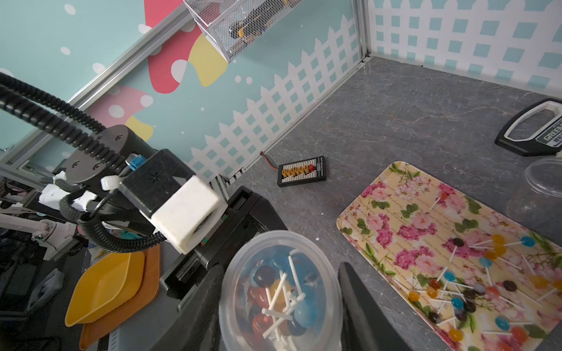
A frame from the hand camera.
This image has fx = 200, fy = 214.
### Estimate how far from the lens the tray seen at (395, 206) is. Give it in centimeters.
42.5 cm

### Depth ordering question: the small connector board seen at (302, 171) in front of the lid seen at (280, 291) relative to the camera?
nope

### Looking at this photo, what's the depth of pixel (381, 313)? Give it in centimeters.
6.4 cm

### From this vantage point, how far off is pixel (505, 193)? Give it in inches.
14.2 in

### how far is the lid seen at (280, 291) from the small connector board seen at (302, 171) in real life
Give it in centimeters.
48.9 cm

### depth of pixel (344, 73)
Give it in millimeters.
809 mm

